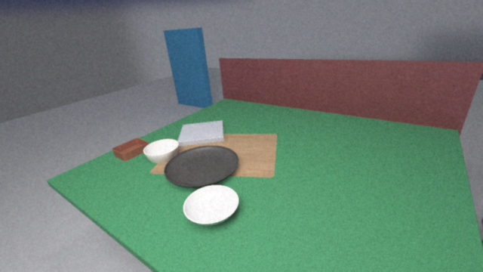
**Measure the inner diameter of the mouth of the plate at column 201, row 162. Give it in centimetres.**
27.0 cm.

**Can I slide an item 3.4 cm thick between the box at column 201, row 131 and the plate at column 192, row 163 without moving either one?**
Yep.

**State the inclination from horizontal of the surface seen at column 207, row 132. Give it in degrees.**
0 degrees.

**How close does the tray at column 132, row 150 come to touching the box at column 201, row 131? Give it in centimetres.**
12.9 cm.

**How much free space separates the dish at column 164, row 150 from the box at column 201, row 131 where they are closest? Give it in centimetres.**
2.6 cm.

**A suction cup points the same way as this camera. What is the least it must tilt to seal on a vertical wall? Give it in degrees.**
26 degrees.

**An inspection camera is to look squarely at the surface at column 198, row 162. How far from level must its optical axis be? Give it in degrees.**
90 degrees.

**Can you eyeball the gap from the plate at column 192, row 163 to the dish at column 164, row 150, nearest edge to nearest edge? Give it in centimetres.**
1.5 cm.

